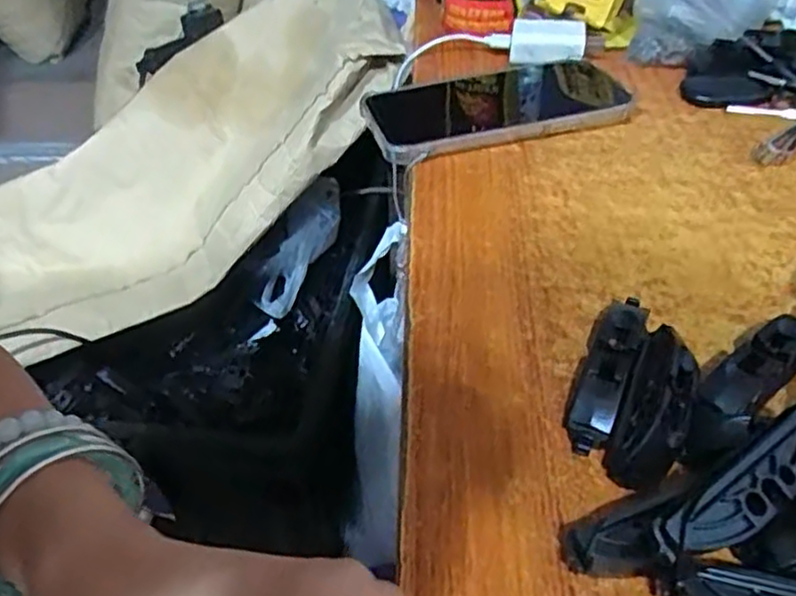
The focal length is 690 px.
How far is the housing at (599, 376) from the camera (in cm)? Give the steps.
Opposite edges: (634, 298), (575, 453)
Actual span: about 6.8 cm
Span in pixels = sqrt((634 - 575)^2 + (453 - 298)^2) = 166 px
Depth = focal length * actual span / span in pixels = 690 * 6.8 / 166 = 28.3 cm
